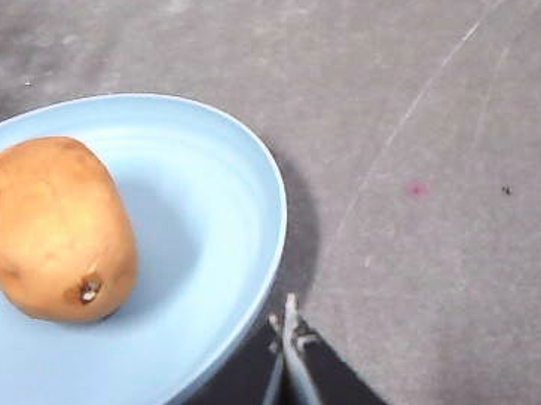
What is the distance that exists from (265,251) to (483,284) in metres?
0.085

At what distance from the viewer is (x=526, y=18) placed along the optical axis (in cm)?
36.9

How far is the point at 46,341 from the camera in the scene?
0.879 feet

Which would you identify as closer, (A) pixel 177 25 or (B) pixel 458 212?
(B) pixel 458 212

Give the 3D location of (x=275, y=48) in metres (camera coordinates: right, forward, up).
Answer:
(0.003, 0.400, 0.092)

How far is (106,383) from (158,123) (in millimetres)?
140

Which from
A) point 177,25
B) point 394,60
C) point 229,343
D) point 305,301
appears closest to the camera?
point 229,343

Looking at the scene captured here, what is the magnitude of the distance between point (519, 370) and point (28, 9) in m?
0.426

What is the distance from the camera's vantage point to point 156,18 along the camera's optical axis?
453 mm

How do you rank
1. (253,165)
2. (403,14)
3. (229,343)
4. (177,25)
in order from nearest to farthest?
(229,343) → (253,165) → (403,14) → (177,25)

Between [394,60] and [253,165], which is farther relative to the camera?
[394,60]

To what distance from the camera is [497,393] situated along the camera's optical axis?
0.725ft

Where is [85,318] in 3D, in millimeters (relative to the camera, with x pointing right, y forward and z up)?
(-68, 250, -43)

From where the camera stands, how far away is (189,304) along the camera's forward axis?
0.269 metres

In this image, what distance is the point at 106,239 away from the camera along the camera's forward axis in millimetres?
238

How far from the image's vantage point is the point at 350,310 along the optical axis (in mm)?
256

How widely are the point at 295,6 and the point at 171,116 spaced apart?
0.458 ft

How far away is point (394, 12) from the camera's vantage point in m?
0.401

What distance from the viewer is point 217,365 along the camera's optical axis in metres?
0.233

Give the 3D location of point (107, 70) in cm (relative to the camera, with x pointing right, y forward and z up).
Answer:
(-10.1, 41.8, 8.2)

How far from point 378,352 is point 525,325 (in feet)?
0.174

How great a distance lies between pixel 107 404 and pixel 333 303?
9.1cm

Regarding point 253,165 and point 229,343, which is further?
point 253,165
